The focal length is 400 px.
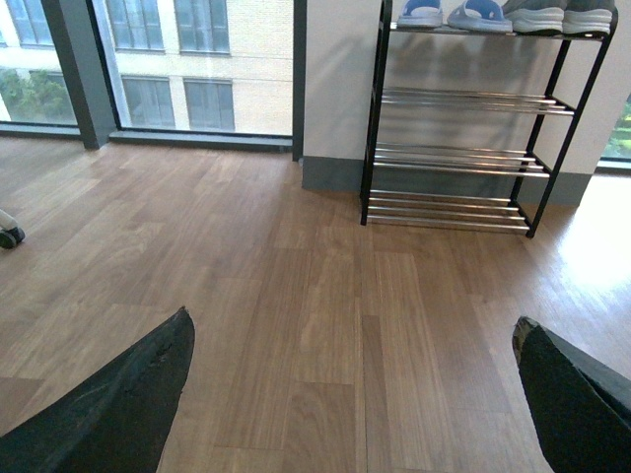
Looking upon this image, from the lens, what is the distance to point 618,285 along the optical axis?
3.000 ft

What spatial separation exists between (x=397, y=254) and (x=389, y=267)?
70 millimetres

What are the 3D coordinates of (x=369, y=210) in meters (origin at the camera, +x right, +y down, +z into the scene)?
(0.174, -0.103, 1.267)

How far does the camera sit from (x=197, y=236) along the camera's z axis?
112.1cm

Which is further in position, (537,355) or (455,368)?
(455,368)

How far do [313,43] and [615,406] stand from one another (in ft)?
4.184

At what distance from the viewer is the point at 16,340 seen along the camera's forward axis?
29.83 inches

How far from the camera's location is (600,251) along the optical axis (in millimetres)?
1041

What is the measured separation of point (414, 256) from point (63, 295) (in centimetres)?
84.3

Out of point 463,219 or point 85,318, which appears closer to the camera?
point 85,318

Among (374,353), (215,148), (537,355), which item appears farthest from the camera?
(215,148)

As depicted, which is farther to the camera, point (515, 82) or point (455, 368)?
point (515, 82)

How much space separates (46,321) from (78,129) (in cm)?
140.8

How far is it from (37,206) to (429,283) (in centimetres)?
126.7

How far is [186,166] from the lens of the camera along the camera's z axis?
1636 mm

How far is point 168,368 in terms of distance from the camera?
8.5cm

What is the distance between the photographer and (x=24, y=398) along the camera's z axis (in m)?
0.643

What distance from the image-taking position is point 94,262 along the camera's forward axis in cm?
100.2

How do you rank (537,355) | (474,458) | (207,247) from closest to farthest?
1. (537,355)
2. (474,458)
3. (207,247)

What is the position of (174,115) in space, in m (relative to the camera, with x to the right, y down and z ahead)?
(-0.653, -0.586, 1.811)

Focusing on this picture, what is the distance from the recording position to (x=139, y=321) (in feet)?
2.633

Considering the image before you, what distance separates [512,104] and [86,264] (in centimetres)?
123.9

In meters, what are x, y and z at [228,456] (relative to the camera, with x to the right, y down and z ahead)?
(-0.128, 0.315, 0.574)
